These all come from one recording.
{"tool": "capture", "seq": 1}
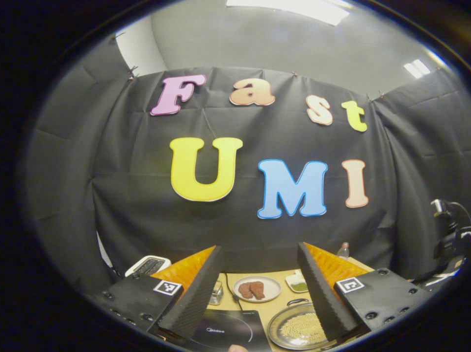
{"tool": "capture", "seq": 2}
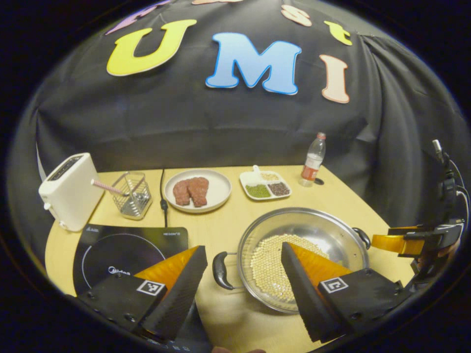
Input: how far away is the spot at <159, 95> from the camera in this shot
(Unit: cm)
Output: 43.7 centimeters
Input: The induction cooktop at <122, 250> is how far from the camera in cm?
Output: 22.3 centimeters
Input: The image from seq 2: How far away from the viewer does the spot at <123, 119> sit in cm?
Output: 44.3 centimeters
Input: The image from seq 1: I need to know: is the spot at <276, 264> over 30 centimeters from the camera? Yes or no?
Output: Yes
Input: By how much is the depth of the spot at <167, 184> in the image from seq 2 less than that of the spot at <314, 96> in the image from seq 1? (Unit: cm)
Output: 32.3 centimeters
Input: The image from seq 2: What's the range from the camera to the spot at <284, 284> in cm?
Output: 21.9 centimeters
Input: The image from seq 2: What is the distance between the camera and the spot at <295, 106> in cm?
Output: 56.0 centimeters
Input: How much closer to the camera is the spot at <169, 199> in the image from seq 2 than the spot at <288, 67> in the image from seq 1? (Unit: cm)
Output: 59.1 centimeters
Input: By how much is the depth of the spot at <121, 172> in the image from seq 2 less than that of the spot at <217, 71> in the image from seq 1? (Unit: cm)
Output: 25.4 centimeters
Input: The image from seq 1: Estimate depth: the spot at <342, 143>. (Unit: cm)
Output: 75.5 centimeters
